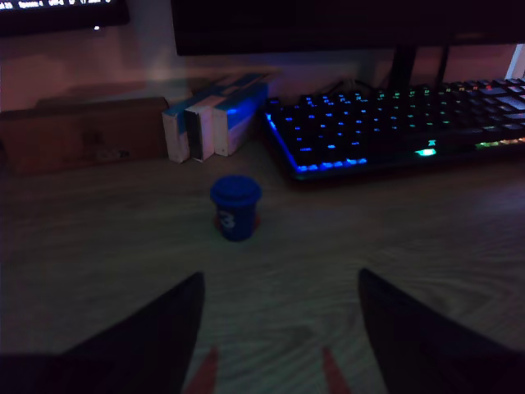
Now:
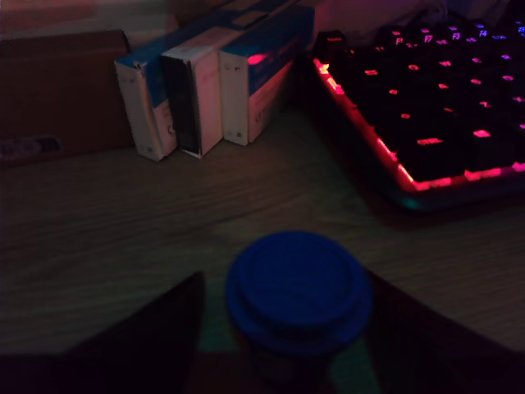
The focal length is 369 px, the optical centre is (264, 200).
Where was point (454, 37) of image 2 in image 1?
[340, 100]
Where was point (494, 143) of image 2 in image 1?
[336, 150]
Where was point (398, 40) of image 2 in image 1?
[309, 102]
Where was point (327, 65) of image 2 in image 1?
[270, 115]
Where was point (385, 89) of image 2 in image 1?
[294, 127]
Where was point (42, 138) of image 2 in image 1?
[121, 150]
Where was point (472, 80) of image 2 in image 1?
[339, 123]
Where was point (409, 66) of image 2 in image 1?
[309, 116]
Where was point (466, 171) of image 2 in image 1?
[323, 163]
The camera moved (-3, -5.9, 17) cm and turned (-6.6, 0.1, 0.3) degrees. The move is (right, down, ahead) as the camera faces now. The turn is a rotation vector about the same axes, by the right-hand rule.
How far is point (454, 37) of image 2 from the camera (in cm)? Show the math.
Same point in image 1: (340, 100)
Lens distortion: small
Without the rotation = (340, 100) rotated by (6.6, -0.1, -0.3) degrees = (342, 52)
Disparity in x = 342 - 454 = -112 px
Pixels from centre = 342 - 264 = 78 px
Depth = (focal length · move right - pixels from centre · move ahead) / disparity = (369 · (-3) - 78 · 17) / (-112) = (-1107 - 1326) / (-112) = -2433 / (-112) = 21.7 cm
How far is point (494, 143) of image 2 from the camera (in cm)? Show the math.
Same point in image 1: (336, 150)
Lens distortion: small
Without the rotation = (336, 150) rotated by (6.6, -0.1, -0.3) degrees = (337, 105)
Disparity in x = 337 - 494 = -157 px
Pixels from centre = 337 - 264 = 73 px
Depth = (focal length · move right - pixels from centre · move ahead) / disparity = (369 · (-3) - 73 · 17) / (-157) = (-1107 - 1241) / (-157) = -2348 / (-157) = 15.0 cm
